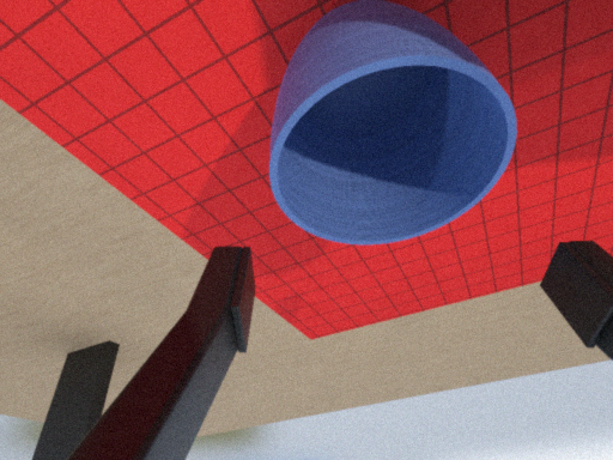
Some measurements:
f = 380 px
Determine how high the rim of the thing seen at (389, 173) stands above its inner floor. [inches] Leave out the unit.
3
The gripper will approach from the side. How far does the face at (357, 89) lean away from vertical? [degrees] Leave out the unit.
90
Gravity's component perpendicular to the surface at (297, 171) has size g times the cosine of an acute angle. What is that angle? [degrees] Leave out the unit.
84
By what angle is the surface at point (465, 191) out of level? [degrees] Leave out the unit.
89
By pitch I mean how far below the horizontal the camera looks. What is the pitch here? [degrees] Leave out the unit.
39
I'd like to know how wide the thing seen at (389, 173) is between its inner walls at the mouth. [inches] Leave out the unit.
3
